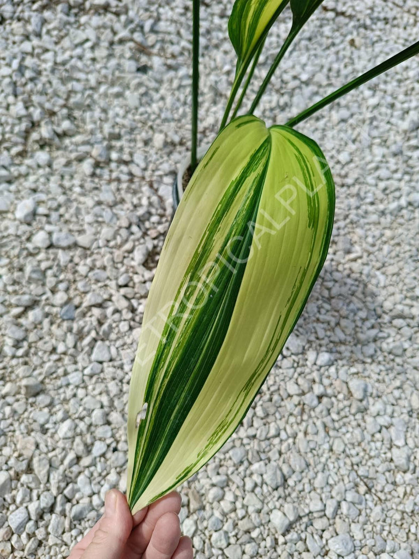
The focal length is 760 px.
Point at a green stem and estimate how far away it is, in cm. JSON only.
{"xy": [273, 69], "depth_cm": 72.0}
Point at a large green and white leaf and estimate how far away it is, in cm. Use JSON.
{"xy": [225, 297], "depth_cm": 55.6}
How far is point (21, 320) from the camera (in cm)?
82.7
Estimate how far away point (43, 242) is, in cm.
87.2
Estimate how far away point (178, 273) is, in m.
0.578
